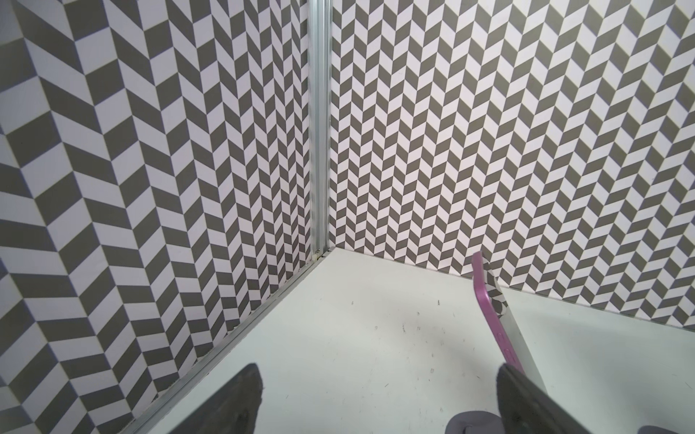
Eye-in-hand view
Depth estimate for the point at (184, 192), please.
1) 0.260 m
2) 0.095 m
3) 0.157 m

1)

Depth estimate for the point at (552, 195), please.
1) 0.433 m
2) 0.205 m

1)

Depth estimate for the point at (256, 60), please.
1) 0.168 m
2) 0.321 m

2)

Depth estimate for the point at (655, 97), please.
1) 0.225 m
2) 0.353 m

2)

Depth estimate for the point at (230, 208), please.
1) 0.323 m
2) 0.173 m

1)

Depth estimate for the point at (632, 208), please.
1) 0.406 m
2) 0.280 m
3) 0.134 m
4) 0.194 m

1)

